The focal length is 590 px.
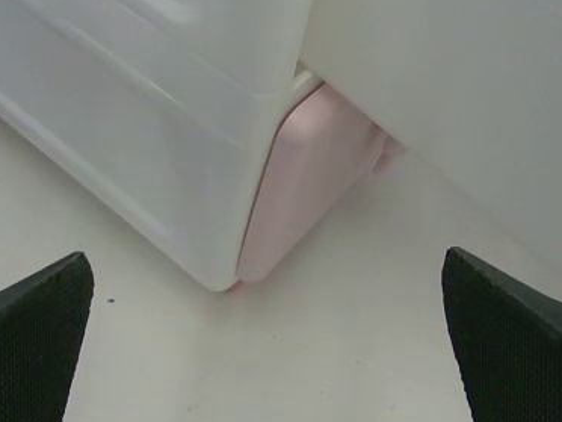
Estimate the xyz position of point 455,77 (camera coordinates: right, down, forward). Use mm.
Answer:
(78, -60, 264)

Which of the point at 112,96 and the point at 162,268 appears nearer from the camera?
the point at 112,96

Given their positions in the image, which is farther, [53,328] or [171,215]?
[171,215]

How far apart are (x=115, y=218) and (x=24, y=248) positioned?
88mm

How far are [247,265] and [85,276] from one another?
0.29 meters

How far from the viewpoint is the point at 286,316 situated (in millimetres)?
557

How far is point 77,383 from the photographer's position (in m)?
0.48

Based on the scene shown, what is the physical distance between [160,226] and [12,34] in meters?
0.18

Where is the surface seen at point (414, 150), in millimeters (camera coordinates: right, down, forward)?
(70, -32, 314)

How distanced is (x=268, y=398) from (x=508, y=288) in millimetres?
425

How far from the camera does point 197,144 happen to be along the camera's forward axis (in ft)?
1.16

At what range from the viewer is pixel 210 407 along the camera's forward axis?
49.5cm

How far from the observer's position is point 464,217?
0.67 m

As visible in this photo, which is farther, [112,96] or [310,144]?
[112,96]

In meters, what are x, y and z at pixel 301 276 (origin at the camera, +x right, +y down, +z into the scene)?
(0.020, 0.063, 0.585)

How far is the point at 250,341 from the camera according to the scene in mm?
536

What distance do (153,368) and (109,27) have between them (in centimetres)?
29.2

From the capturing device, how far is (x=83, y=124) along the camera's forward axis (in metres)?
0.43

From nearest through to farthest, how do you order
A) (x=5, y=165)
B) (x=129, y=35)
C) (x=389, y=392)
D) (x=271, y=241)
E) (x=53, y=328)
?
1. (x=53, y=328)
2. (x=129, y=35)
3. (x=271, y=241)
4. (x=389, y=392)
5. (x=5, y=165)

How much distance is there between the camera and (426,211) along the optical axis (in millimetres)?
665

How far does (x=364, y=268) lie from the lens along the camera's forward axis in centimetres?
60.5

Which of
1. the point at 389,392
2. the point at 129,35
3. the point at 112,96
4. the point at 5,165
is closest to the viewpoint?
the point at 129,35

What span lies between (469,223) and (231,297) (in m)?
0.29
